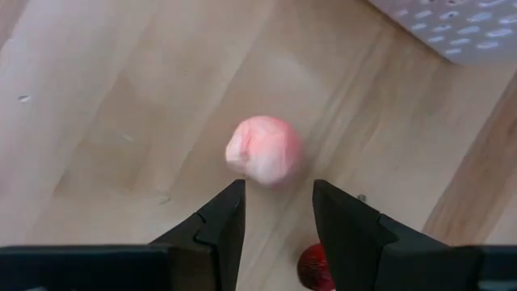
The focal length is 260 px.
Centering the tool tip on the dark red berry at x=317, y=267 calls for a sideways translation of 1.8 cm to the right.
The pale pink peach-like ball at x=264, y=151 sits 2.3 cm from the gripper's fingertips.
